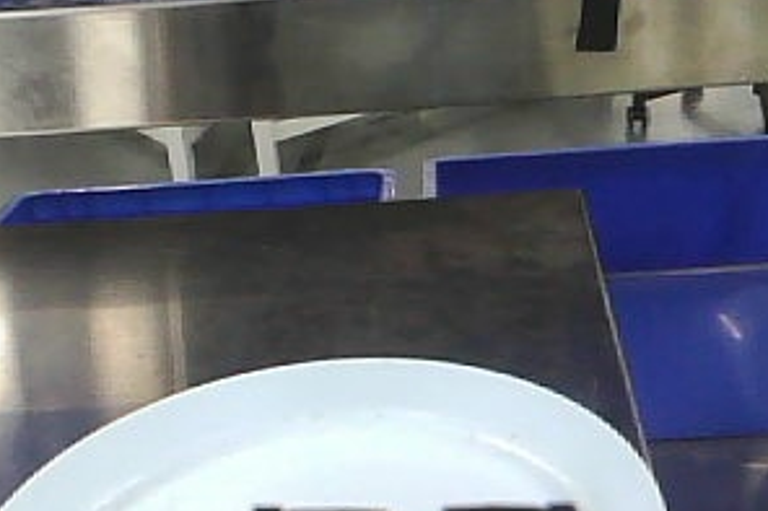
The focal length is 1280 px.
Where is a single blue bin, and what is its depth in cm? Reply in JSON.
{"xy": [745, 281], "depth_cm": 108.0}
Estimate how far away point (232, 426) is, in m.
0.42
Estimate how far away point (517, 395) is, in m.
0.40
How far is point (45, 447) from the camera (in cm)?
43.6
